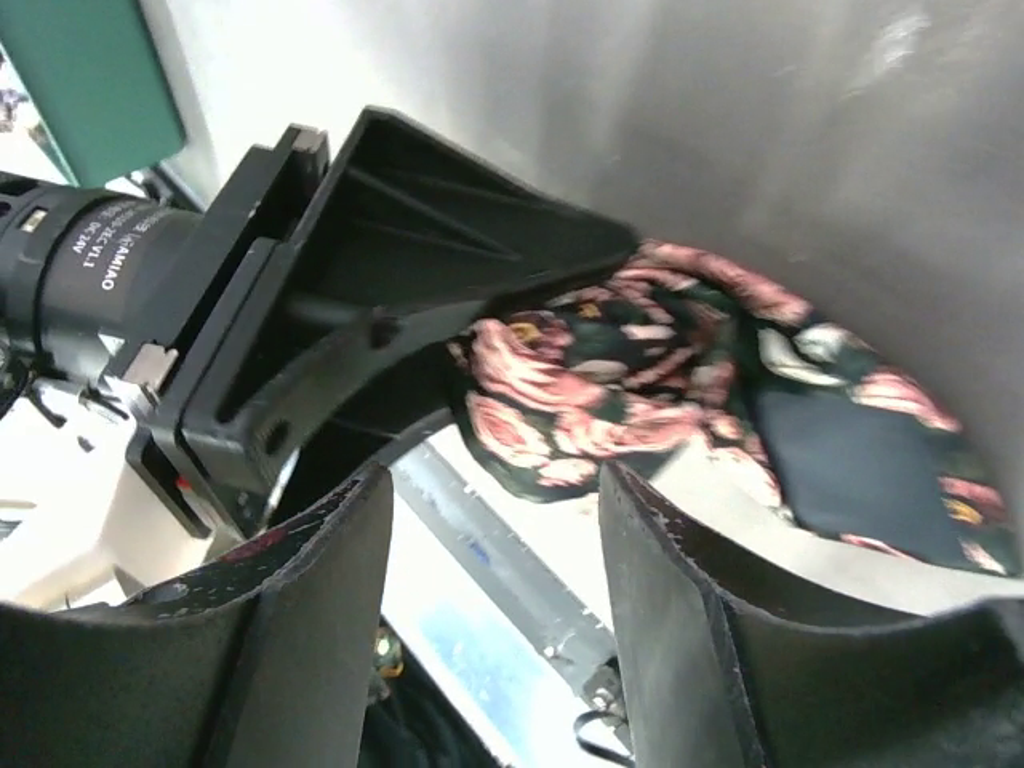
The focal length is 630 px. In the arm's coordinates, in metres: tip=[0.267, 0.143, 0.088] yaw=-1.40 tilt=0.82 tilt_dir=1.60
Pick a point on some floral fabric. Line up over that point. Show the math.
Floral fabric: pixel (645, 364)
Where the gripper would land: (538, 443)
Gap right in the image ≈ 0.010 m
Gap up in the image ≈ 0.017 m
Image right, in the arm's axes = (cos(yaw), sin(yaw)) = (cos(-1.40), sin(-1.40)) = (0.170, -0.985)
Image up, in the arm's axes = (-sin(yaw), cos(yaw)) = (0.985, 0.170)
Move = gap right × image right + gap up × image up = 0.010 × (0.170, -0.985) + 0.017 × (0.985, 0.170) = (0.018, -0.007) m
Target = tip + move = (0.267, 0.143) + (0.018, -0.007) = (0.285, 0.136) m
Length of the move = √(0.018² + (-0.007)²) = 0.019 m
Lined up to begin with (within 0.02 m)? 0.019 < 0.02, so yes
